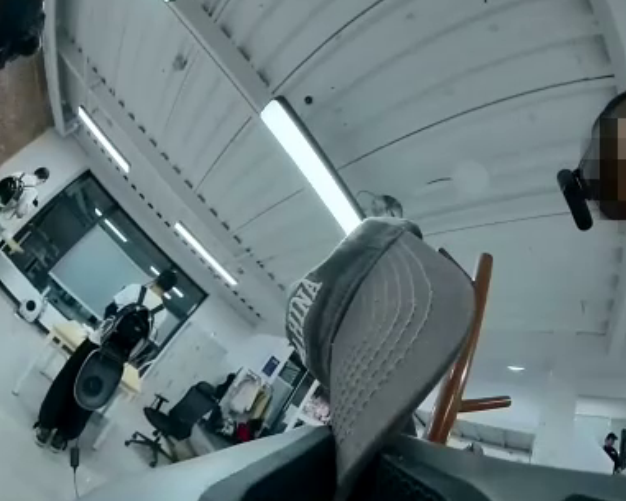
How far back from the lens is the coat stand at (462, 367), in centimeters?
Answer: Estimated at 27.0 cm.
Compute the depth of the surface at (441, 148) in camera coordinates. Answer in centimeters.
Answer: The depth is 139.4 cm.
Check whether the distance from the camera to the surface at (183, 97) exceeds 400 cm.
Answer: no
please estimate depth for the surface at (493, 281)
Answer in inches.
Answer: The depth is 67.1 in.
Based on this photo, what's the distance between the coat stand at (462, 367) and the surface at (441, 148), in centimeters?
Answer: I'd say 147.8 cm.
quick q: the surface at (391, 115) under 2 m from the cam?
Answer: yes
